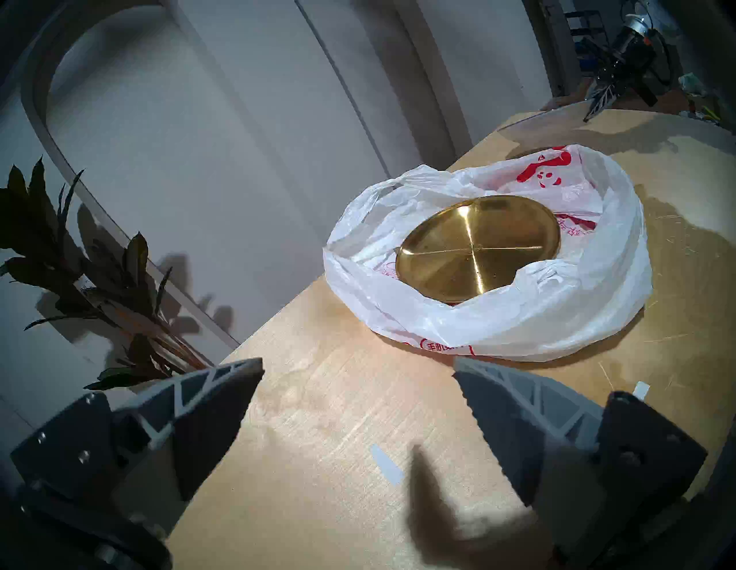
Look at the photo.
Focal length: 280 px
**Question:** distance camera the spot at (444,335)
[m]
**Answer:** Along the camera's viewing axis, the spot at (444,335) is 0.231 metres out.

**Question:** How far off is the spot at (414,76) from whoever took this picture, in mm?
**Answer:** Relative to the camera, the spot at (414,76) sits at a depth of 1822 millimetres.

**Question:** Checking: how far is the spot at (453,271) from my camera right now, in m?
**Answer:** The estimated depth of the spot at (453,271) from the camera is 0.386 metres.

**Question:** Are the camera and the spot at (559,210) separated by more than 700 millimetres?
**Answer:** No

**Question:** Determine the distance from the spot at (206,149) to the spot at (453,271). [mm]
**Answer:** distance from the spot at (206,149) to the spot at (453,271) is roughly 1421 millimetres

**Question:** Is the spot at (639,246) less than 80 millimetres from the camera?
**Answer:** No

